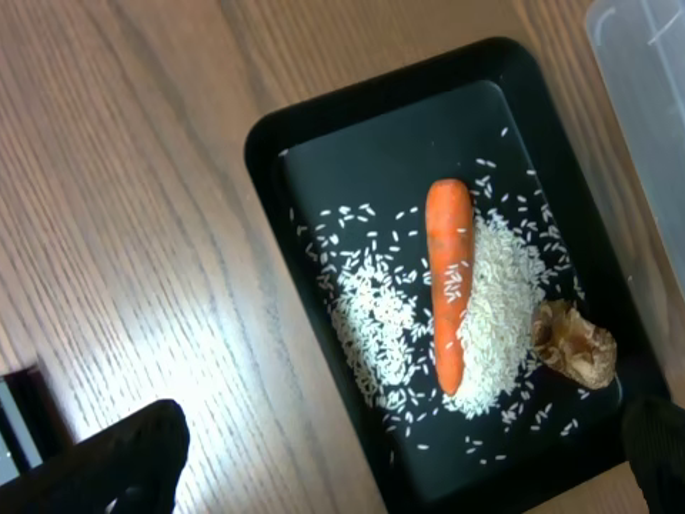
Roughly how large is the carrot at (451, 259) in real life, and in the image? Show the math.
Physical size ≈ 13.1 cm
Edges: (447, 179), (459, 385)
Apparent size = √((459 - 447)² + (385 - 179)²) = 206 px
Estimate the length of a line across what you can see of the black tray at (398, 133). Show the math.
Physical size ≈ 19.4 cm
Edges: (320, 343), (603, 227)
Apparent size = √((603 - 320)² + (343 - 227)²) = 306 px
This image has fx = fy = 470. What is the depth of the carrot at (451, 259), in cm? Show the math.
Depth = focal length · physical size / apparent size = 470 · 13.1 / 206 = 29.9 cm
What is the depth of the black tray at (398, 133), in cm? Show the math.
Depth = focal length · physical size / apparent size = 470 · 19.4 / 306 = 29.8 cm
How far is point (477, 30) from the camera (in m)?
0.323
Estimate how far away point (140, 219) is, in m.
0.290
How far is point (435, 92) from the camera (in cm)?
31.1
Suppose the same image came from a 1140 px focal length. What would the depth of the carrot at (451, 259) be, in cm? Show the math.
Depth = focal length · physical size / apparent size = 1140 · 13.1 / 206 = 72.5 cm
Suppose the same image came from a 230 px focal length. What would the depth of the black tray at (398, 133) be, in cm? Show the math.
Depth = focal length · physical size / apparent size = 230 · 19.4 / 306 = 14.6 cm
